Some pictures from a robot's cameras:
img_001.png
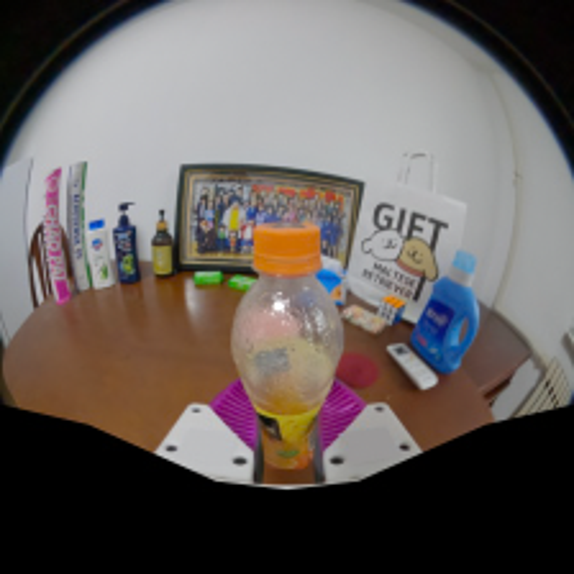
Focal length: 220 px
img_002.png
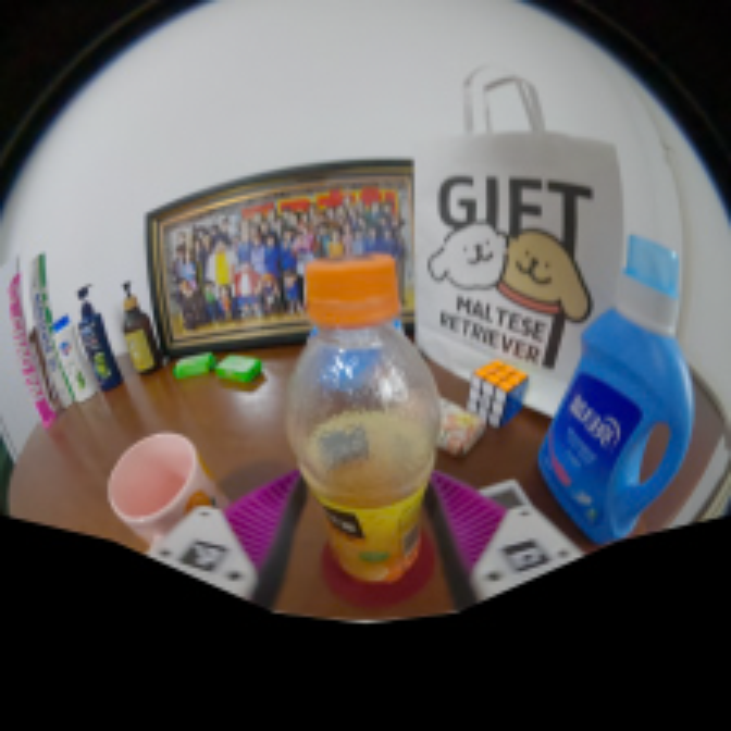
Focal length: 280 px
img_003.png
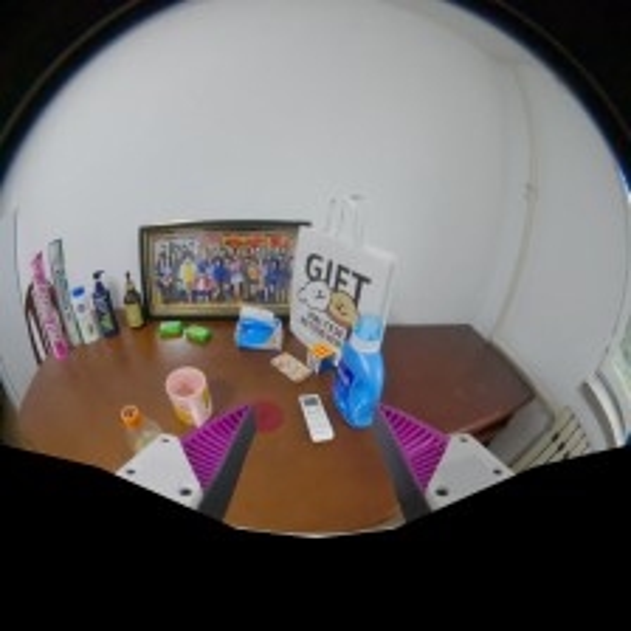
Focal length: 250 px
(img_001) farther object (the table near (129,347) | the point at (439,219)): point at (439,219)
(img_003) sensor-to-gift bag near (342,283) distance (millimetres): 626
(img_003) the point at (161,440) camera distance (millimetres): 84
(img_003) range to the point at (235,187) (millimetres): 737
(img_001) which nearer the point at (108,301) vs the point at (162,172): point at (108,301)
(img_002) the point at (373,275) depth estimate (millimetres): 83
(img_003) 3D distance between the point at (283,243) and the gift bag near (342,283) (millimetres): 318
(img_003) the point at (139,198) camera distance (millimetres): 654
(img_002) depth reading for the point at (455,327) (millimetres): 405
